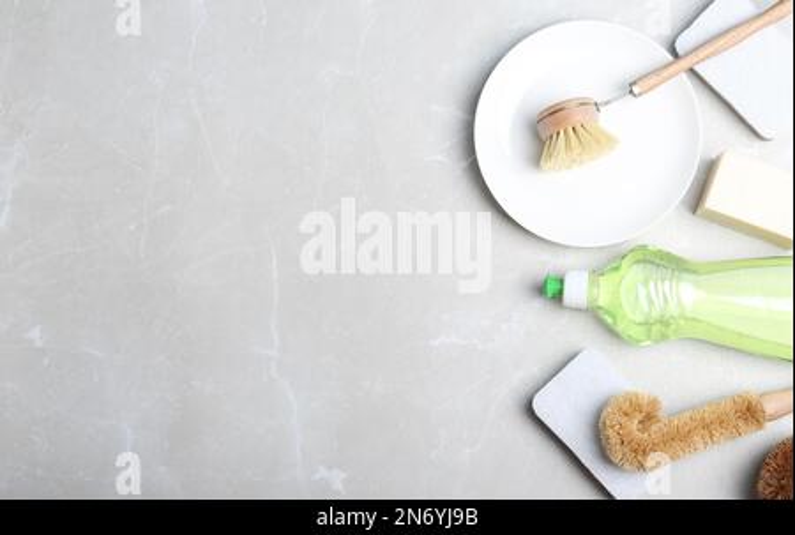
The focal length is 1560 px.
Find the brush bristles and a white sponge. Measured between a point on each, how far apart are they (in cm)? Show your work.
Brush bristles: pixel (675, 433), depth ≈ 136.9 cm
White sponge: pixel (582, 419), depth ≈ 140.4 cm
Difference across the image ≈ 7.9 cm
Depth difference = 140.4 - 136.9 = 3.5 cm
Straight-line distance = sqrt(difference across the image^2 + depth difference^2) = sqrt(7.9^2 + 3.5^2) = 8.6 cm
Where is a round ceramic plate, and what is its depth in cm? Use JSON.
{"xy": [631, 120], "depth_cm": 140.7}
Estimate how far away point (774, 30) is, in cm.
141.0
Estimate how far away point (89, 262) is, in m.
1.459
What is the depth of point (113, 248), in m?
1.459
